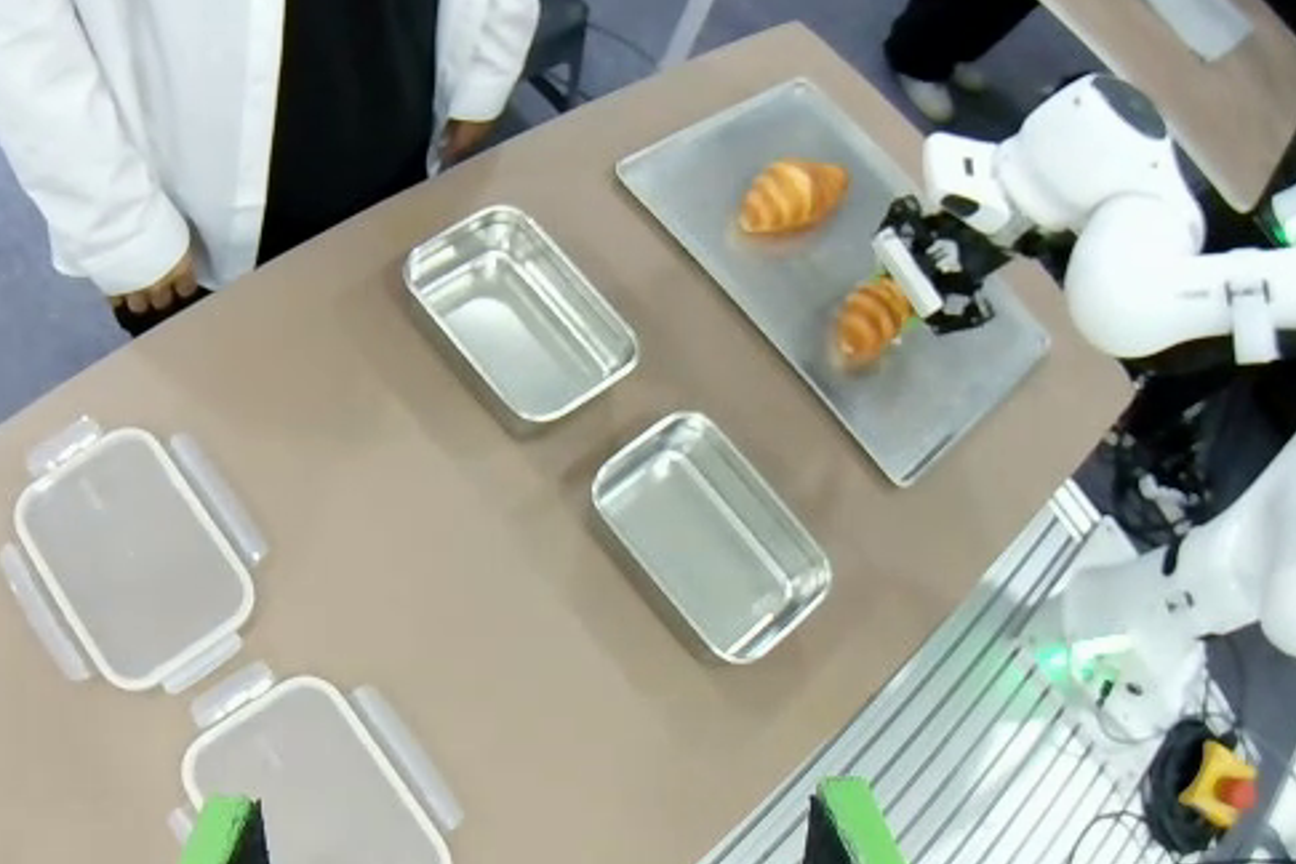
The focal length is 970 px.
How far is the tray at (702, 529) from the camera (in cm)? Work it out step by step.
Actual size ≈ 19.2 cm
Edge pixels: (629, 446), (787, 633)
Apparent size = √((787 - 629)² + (633 - 446)²) = 245 px
Depth = focal length × actual size / apparent size = 970 × 19.2 / 245 = 76.0 cm
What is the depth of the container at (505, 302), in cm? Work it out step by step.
Actual size ≈ 18.6 cm
Edge pixels: (444, 232), (588, 400)
Apparent size = √((588 - 444)² + (400 - 232)²) = 221 px
Depth = focal length × actual size / apparent size = 970 × 18.6 / 221 = 81.6 cm
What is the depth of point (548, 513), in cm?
76.0
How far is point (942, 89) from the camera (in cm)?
229.9
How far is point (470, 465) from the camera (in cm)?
76.0
